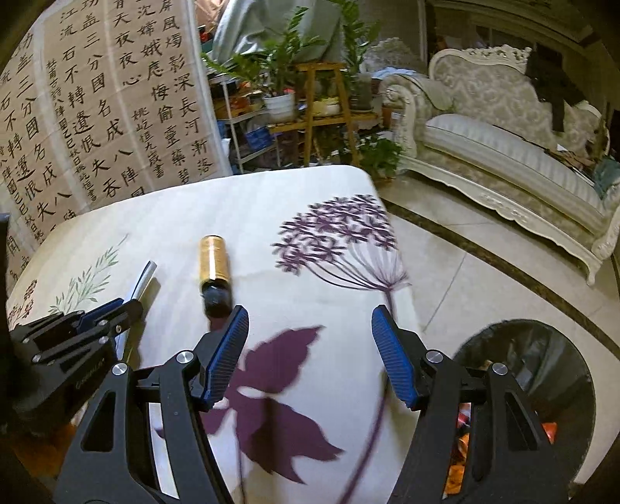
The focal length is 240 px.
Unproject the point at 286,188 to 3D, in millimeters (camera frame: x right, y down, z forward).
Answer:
(-29, -73, 278)

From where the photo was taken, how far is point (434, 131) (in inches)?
42.63

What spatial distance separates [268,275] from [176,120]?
0.899 m

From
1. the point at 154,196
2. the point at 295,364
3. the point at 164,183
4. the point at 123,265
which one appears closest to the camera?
the point at 295,364

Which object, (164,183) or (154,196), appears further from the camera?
(164,183)

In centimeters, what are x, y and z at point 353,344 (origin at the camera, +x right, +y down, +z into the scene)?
(2.6, 5.8, 13.7)

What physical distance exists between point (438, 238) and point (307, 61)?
1.211 m

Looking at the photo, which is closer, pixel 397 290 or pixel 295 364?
pixel 295 364

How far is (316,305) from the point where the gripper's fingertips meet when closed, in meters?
0.032

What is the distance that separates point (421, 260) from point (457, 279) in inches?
7.40

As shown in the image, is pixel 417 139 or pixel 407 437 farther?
pixel 417 139

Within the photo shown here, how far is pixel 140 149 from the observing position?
671 mm

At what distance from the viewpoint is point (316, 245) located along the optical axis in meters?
0.203

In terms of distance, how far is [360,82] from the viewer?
3.059 feet

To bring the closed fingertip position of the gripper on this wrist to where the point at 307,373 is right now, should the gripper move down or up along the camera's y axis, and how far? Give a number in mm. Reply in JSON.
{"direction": "down", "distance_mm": 36}

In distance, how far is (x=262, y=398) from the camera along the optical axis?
11.7 centimetres

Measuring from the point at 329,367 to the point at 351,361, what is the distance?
0.014m

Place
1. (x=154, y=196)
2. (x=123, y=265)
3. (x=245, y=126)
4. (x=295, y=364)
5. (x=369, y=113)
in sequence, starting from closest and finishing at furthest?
(x=295, y=364) < (x=123, y=265) < (x=154, y=196) < (x=369, y=113) < (x=245, y=126)

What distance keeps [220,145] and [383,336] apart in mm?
1036

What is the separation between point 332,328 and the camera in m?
0.147

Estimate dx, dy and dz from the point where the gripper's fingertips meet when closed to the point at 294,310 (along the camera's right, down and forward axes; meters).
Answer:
(-0.012, 0.005, 0.031)

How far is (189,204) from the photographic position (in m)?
0.283

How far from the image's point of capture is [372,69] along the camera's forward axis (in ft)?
6.976

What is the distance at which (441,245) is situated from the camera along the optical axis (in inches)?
40.66

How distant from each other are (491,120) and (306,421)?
195.4 cm

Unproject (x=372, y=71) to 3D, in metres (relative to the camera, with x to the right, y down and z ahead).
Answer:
(0.709, -2.054, 2.123)

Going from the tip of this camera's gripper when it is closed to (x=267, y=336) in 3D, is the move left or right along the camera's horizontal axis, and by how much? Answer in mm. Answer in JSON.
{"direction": "left", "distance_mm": 29}
